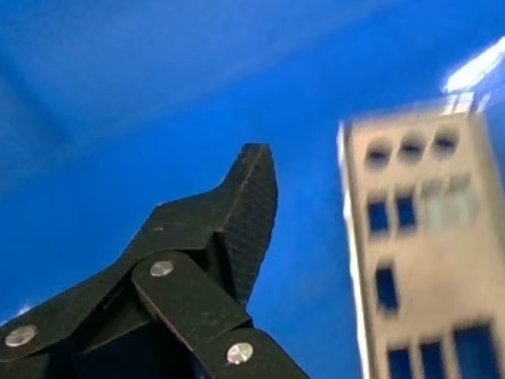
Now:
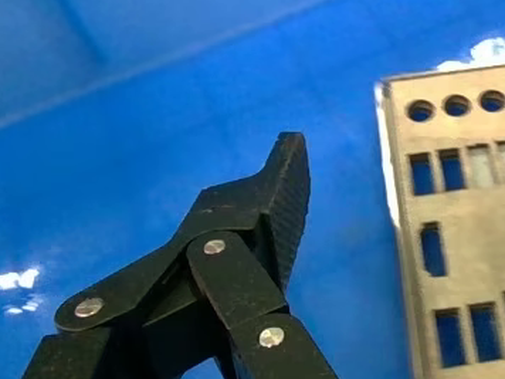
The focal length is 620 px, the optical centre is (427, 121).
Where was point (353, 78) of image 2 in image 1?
[311, 130]
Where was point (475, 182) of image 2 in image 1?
[428, 221]
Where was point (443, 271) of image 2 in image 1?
[396, 309]
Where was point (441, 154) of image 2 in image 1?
[397, 194]
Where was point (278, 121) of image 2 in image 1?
hidden
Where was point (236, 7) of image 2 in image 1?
[191, 70]
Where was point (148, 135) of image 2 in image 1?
[114, 201]
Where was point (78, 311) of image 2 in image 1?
on the gripper
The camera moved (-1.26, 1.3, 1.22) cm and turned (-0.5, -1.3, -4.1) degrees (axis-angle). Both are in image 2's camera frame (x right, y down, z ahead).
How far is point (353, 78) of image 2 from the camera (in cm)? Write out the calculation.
Match in image 1: (311, 130)
Lens distortion: small
Corrected for the turn = (311, 130) rotated by (0.5, 1.3, 4.1) degrees = (325, 117)
Disparity in y = 117 - 78 = 39 px
Pixels from centre = 117 - 121 = -4 px
Depth = (focal length * move down - pixels from centre * move ahead) / disparity = (620 * 1.3 - (-4) * 1.22) / 39 = (806 - (-4.88)) / 39 = 810.88 / 39 = 20.8 cm
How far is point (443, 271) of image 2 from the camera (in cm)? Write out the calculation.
Match in image 1: (396, 309)
Lens distortion: small
Corrected for the turn = (396, 309) rotated by (0.5, 1.3, 4.1) degrees = (397, 301)
Disparity in x = 397 - 443 = -46 px
Pixels from centre = 397 - 427 = -30 px
Depth = (focal length * move right - pixels from centre * move ahead) / disparity = (620 * (-1.26) - (-30) * 1.22) / (-46) = (-781.2 - (-36.6)) / (-46) = -744.6 / (-46) = 16.2 cm
